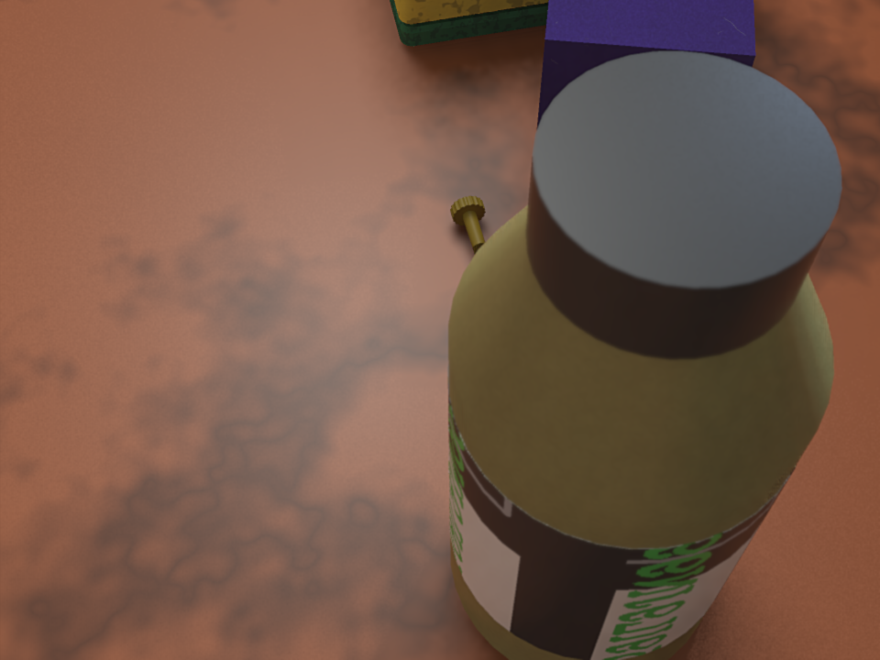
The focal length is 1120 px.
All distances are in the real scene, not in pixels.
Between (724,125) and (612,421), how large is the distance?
3.3 centimetres

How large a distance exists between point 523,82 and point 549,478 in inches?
6.05

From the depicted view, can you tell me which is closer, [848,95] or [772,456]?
[772,456]

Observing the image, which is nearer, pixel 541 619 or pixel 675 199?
pixel 675 199

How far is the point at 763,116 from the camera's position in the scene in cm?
11.3

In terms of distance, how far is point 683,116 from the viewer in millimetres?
113

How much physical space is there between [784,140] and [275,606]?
0.125m

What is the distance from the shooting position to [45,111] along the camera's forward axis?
258mm

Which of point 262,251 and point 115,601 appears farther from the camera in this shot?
point 262,251

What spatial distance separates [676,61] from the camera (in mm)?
117

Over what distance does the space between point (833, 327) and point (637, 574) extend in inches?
4.09

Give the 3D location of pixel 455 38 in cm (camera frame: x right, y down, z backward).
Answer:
(0.4, -6.9, -26.7)

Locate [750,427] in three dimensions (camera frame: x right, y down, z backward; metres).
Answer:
(0.034, 0.011, -0.122)

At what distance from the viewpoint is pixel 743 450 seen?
12.3cm

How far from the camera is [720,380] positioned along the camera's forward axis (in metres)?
0.117

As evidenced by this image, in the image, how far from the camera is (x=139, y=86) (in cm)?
26.2

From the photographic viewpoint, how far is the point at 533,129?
253 millimetres
